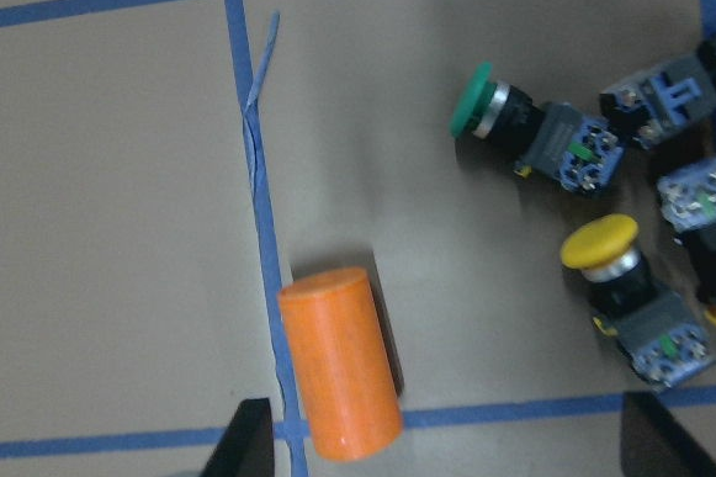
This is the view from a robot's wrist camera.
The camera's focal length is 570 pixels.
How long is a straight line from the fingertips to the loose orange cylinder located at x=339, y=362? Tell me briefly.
About 11.7 centimeters.
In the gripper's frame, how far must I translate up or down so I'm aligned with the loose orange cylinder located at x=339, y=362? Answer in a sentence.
It's 2.9 centimeters down.
